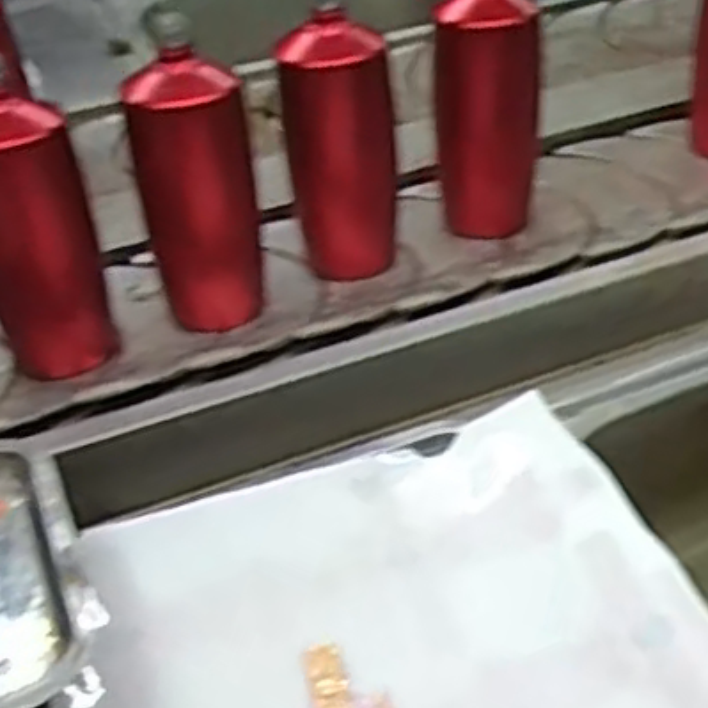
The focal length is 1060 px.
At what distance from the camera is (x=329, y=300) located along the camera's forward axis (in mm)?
778

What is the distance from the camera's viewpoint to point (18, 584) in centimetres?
54.0

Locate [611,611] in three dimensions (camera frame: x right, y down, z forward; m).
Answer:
(0.130, 0.130, 0.524)

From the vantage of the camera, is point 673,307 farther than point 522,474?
Yes

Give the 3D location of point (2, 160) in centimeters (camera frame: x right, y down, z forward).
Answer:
(-22.0, -12.1, 68.1)

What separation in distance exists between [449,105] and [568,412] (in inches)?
10.35

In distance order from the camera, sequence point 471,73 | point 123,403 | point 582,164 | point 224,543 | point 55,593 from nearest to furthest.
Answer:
1. point 55,593
2. point 224,543
3. point 123,403
4. point 471,73
5. point 582,164

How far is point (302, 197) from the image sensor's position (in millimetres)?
809

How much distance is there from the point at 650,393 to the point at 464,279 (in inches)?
6.57

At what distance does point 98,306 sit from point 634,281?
38.6 centimetres

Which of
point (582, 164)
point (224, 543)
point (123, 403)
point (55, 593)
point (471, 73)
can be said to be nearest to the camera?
point (55, 593)

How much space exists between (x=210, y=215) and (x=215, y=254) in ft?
0.095

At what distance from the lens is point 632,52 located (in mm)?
1187

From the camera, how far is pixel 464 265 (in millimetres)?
806

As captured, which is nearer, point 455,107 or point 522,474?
point 522,474

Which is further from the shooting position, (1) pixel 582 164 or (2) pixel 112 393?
(1) pixel 582 164

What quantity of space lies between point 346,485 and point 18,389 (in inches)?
10.16

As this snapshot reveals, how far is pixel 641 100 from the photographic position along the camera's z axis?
1.022m

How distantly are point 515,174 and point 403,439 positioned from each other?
10.56 inches

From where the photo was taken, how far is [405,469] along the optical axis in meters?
0.639

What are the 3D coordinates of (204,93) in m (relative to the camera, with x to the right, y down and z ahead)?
(-0.096, -0.169, 0.701)

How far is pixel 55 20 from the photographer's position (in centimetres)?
152.3

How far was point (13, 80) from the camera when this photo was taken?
918 mm
